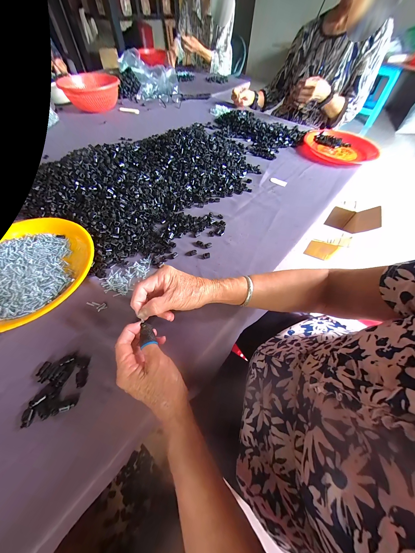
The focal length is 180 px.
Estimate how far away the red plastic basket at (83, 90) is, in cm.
82.2
